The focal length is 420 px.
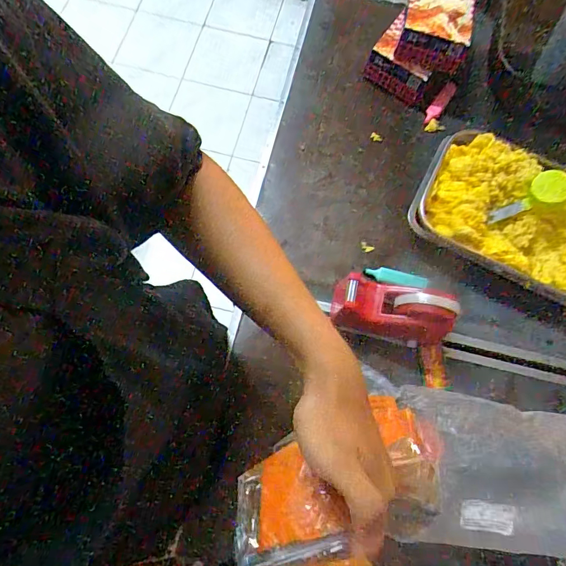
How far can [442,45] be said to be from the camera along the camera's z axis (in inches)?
28.02

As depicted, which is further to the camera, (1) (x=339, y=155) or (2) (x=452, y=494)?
(1) (x=339, y=155)

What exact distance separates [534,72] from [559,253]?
292 mm

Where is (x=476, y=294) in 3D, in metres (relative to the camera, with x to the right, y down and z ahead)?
(0.294, 0.017, 0.635)

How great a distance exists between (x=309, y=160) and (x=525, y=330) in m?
0.44

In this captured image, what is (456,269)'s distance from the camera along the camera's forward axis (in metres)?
0.64

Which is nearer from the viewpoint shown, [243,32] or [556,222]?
[556,222]

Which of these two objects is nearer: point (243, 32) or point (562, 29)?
point (562, 29)

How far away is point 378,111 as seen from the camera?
29.80 inches

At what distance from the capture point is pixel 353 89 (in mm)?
751

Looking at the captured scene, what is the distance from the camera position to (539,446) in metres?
0.53

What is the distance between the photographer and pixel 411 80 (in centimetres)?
74.9

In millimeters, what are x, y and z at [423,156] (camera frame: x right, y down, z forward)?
(246, -220, 730)

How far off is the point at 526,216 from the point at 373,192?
0.24 metres

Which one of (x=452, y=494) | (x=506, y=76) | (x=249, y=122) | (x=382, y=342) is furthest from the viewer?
(x=249, y=122)

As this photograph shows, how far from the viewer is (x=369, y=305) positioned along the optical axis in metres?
0.59

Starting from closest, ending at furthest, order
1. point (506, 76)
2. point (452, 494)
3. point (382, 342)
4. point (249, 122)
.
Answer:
1. point (452, 494)
2. point (382, 342)
3. point (506, 76)
4. point (249, 122)

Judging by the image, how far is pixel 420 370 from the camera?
61.0 cm

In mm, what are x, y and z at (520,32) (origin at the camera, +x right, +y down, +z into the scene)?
(377, -397, 662)

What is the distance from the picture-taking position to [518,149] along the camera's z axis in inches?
26.35

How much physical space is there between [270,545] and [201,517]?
0.299ft

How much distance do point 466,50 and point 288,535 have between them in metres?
0.77

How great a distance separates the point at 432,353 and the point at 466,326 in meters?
0.07
